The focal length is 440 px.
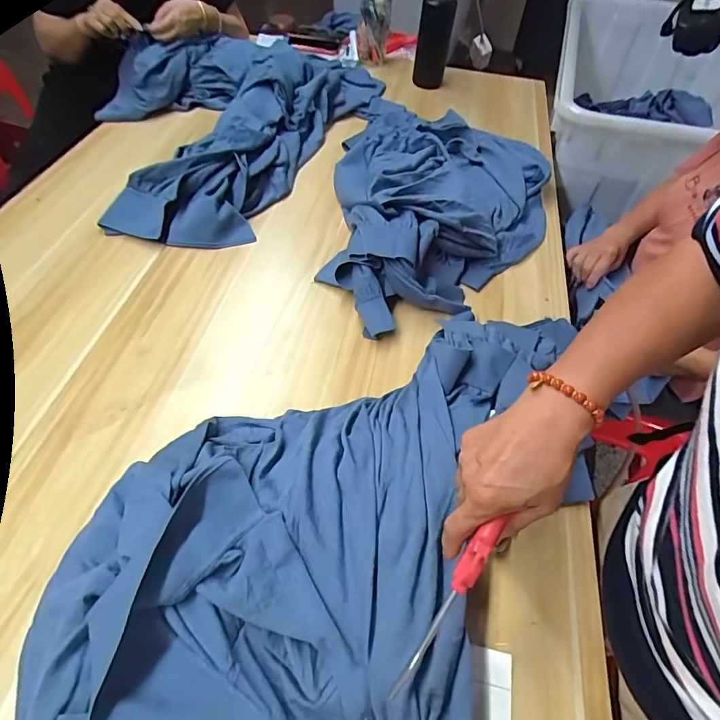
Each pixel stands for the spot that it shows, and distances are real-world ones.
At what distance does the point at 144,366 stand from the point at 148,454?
123mm

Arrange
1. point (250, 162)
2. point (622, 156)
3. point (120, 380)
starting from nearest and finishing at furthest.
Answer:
point (120, 380) < point (250, 162) < point (622, 156)

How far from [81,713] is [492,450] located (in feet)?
1.26

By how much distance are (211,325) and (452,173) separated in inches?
20.08

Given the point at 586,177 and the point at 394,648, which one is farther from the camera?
the point at 586,177

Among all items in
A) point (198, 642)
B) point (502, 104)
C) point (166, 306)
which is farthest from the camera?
point (502, 104)

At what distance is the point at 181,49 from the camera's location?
0.93 m

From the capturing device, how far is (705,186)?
27.12 inches

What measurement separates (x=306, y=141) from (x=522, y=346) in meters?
0.63

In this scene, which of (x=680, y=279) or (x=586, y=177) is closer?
(x=680, y=279)

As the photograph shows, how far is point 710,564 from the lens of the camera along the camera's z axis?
22.9 cm

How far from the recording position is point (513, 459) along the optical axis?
33.2 centimetres

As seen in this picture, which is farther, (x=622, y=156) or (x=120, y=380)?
(x=622, y=156)

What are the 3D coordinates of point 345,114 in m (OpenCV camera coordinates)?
(-0.034, -0.569, 1.027)

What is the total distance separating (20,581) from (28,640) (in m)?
0.08

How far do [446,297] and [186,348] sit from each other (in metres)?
0.40

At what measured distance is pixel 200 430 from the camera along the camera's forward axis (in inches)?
19.91

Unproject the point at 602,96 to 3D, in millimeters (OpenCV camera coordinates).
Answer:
(890, -967, 1626)

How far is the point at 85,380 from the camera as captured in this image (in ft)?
1.87

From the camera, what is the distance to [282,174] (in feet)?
2.75

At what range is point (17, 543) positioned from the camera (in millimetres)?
464

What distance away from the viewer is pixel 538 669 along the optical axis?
43.2cm

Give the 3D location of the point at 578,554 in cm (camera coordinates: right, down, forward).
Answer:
(24.0, 21.4, 48.8)
